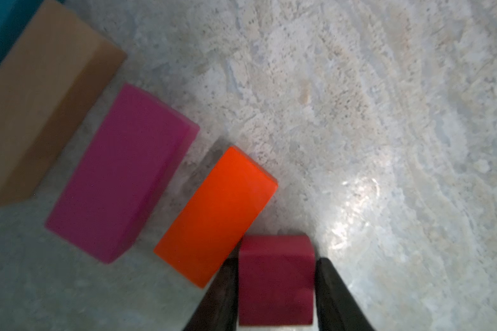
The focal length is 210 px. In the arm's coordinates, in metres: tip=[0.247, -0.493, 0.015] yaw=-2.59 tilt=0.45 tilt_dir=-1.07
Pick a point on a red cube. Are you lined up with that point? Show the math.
Red cube: pixel (276, 280)
Where the gripper would land: (275, 268)
Error right in the image ≈ 0.000 m
Error up in the image ≈ 0.004 m
Image right, in the arm's axes = (cos(yaw), sin(yaw)) = (cos(-2.59), sin(-2.59)) = (-0.852, -0.524)
Image up, in the arm's axes = (-sin(yaw), cos(yaw)) = (0.524, -0.852)
Move = error right × image right + error up × image up = 0.000 × (-0.852, -0.524) + 0.004 × (0.524, -0.852) = (0.002, -0.003) m
Goal = tip + move = (0.247, -0.493) + (0.002, -0.003) = (0.249, -0.496) m
Distance to move = √(0.002² + (-0.003)²) = 0.004 m
Lined up (within 0.02 m)? 0.004 < 0.02, so yes
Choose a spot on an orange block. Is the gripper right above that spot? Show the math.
Orange block: pixel (217, 213)
Where the gripper would land: (275, 268)
Error right in the image ≈ -0.023 m
Error up in the image ≈ 0.027 m
Image right, in the arm's axes = (cos(yaw), sin(yaw)) = (cos(-2.59), sin(-2.59)) = (-0.852, -0.524)
Image up, in the arm's axes = (-sin(yaw), cos(yaw)) = (0.524, -0.852)
Move = error right × image right + error up × image up = -0.023 × (-0.852, -0.524) + 0.027 × (0.524, -0.852) = (0.034, -0.011) m
Goal = tip + move = (0.247, -0.493) + (0.034, -0.011) = (0.281, -0.504) m
Distance to move = √(0.034² + (-0.011)²) = 0.036 m
Lined up (within 0.02 m)? 0.036 ≥ 0.02, so no
